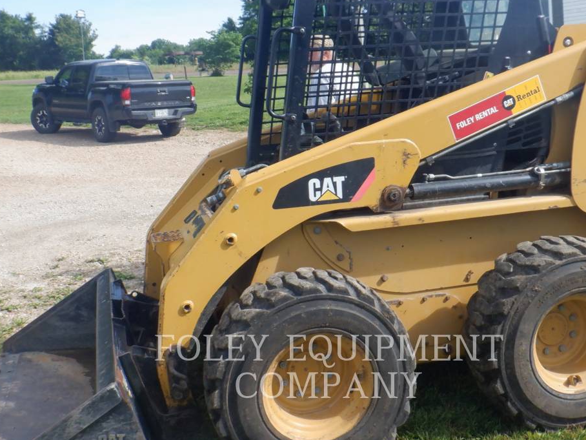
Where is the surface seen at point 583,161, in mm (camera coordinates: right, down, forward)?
(1437, -288, 3725)

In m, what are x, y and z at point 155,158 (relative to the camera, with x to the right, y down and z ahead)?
(-2.62, -1.18, 14.57)

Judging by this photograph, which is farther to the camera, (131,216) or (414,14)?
(131,216)

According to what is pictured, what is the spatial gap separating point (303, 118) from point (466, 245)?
3.40 ft

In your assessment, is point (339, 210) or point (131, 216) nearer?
point (339, 210)

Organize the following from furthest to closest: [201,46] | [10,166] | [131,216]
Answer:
[201,46], [10,166], [131,216]

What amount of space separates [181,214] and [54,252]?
3270mm

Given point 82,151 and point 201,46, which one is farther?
point 201,46

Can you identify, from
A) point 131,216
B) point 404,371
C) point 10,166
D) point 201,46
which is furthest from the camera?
point 201,46

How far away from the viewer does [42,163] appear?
572 inches

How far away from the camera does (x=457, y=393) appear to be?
13.5ft

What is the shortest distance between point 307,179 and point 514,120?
108cm

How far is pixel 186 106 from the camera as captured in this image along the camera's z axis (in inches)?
684

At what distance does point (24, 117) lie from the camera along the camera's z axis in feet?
79.3

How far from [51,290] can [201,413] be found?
9.54 feet

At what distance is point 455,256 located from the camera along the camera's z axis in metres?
3.80

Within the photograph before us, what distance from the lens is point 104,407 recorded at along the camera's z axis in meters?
3.13

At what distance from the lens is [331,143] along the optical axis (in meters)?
3.54

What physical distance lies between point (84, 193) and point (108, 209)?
4.73 feet

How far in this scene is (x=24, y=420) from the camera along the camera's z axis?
3860 millimetres

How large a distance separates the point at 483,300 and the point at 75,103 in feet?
53.3

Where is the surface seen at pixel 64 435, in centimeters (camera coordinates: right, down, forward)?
(-91, 86, 312)

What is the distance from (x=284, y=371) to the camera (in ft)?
11.6
